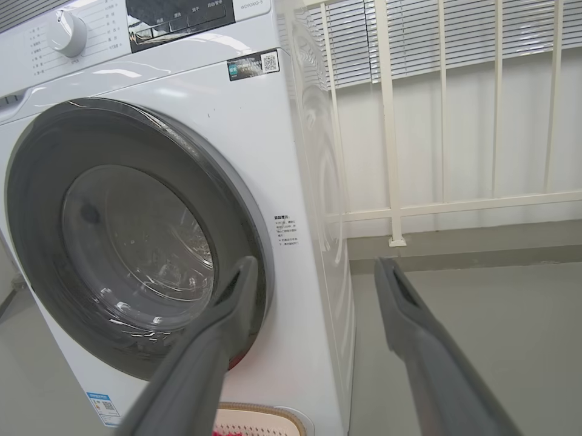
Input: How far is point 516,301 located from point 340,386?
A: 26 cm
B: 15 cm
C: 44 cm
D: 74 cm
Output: D
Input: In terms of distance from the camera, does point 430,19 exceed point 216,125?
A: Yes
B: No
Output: A
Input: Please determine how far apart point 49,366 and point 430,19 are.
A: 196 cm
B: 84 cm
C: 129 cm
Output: A
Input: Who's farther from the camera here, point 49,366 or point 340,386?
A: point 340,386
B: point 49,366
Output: B
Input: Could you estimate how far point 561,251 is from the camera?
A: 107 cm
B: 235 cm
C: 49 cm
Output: A
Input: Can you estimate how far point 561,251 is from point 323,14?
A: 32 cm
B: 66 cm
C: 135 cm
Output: C
